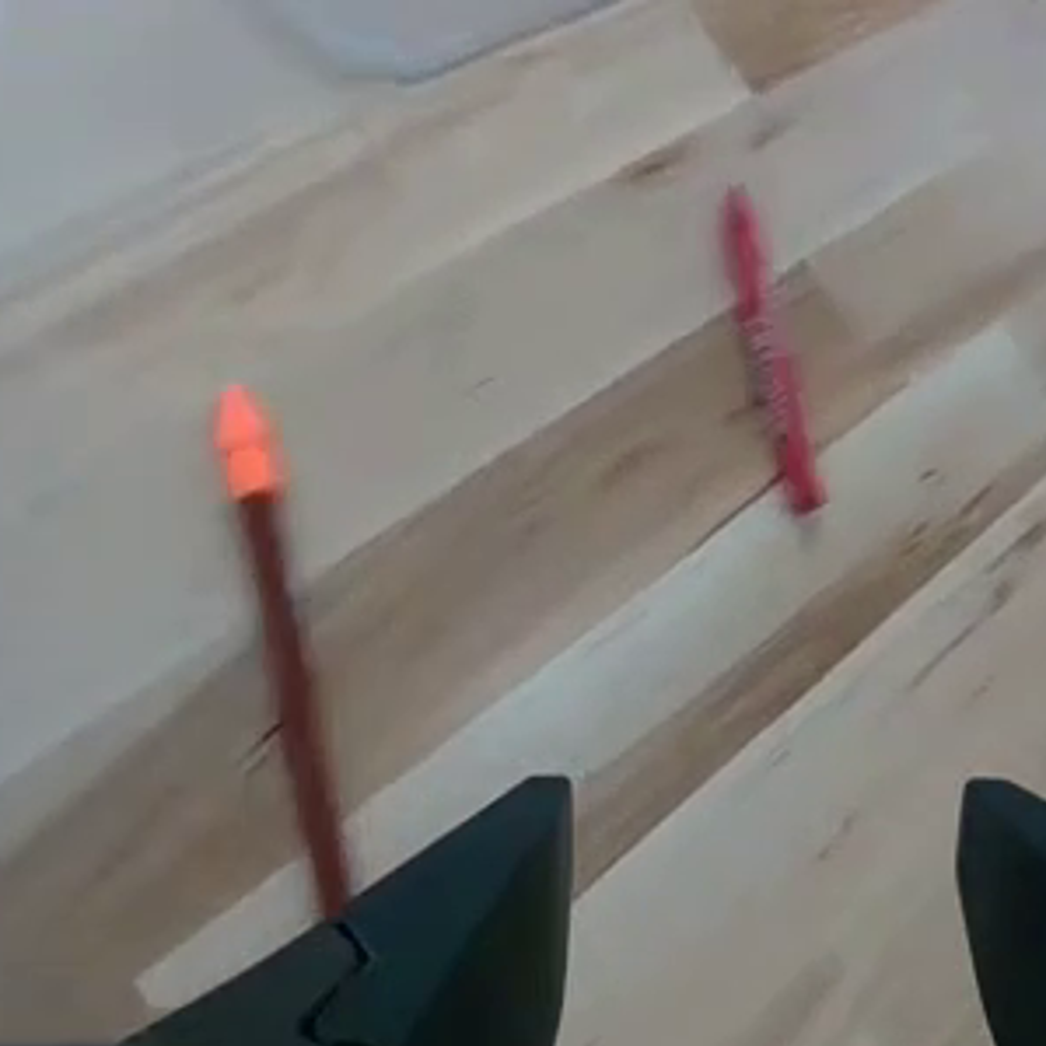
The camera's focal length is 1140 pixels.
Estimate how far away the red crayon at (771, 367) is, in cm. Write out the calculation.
Actual size: about 8.9 cm
Opposite edges: (726, 192), (810, 514)
Size in pixels = sqrt((810 - 726)^2 + (514 - 192)^2) = 333 px
Depth = focal length * actual size / size in pixels = 1140 * 8.9 / 333 = 30.5 cm
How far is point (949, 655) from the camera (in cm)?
29.8
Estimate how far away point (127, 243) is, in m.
0.234
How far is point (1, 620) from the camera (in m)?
0.212
